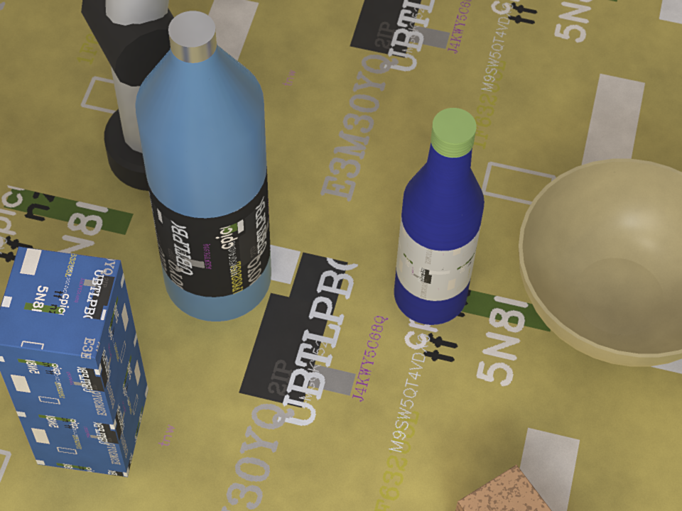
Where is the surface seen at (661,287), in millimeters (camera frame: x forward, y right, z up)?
(1202, 262, -26)

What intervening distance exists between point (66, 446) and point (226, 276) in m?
0.17

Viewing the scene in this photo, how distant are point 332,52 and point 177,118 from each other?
38.1 cm

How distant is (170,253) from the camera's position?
1.11m

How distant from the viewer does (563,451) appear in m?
1.13

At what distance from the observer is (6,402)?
114.3 cm

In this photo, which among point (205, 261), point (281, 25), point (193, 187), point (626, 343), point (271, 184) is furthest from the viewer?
point (281, 25)

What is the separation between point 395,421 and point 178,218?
9.33 inches

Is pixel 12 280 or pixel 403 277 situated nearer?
pixel 12 280

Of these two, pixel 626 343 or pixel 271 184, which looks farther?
pixel 271 184

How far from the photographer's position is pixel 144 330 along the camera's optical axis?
1.18 meters

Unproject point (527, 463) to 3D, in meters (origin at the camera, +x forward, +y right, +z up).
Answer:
(1.125, 0.143, -0.159)

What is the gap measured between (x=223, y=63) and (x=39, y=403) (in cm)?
26.9

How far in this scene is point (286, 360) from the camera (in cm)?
116.6

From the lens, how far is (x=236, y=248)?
43.14 inches

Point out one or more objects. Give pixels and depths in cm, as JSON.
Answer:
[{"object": "box", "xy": [72, 360], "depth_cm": 95.0}, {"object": "bowl", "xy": [609, 260], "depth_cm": 121.5}]

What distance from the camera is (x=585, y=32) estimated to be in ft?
4.41

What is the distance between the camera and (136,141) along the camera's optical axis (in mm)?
1213
